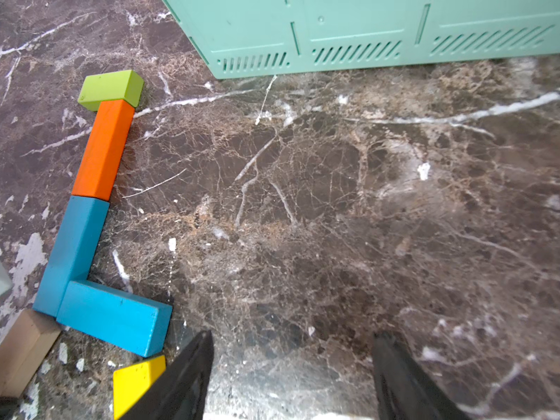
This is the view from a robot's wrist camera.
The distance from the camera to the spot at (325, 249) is 15.5 centimeters.
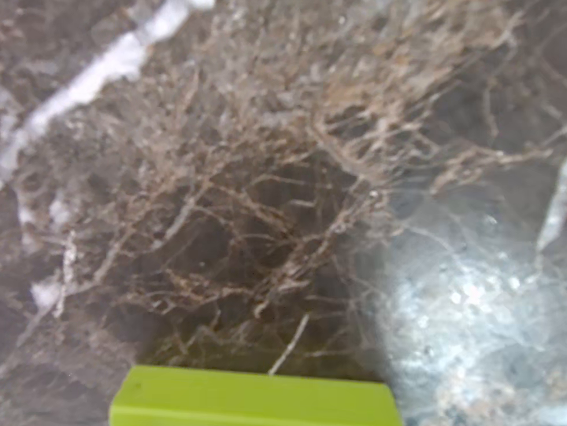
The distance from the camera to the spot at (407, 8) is 7.2 centimeters.
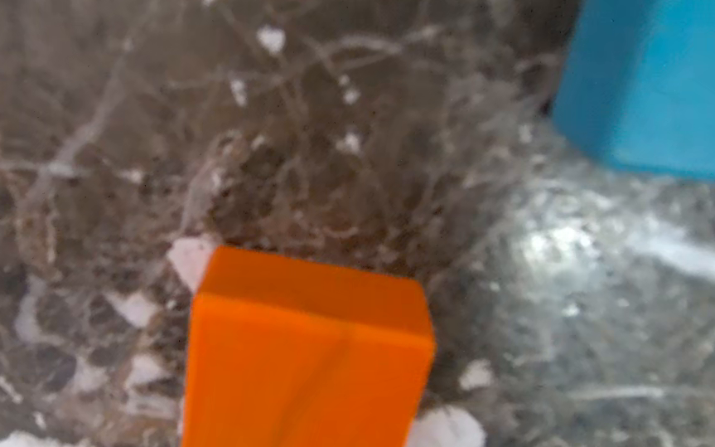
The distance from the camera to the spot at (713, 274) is 7.9 centimeters.
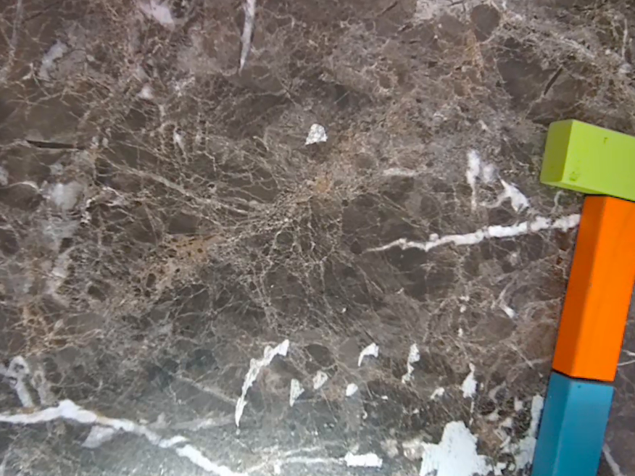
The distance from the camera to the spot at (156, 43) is 19.6 centimeters.
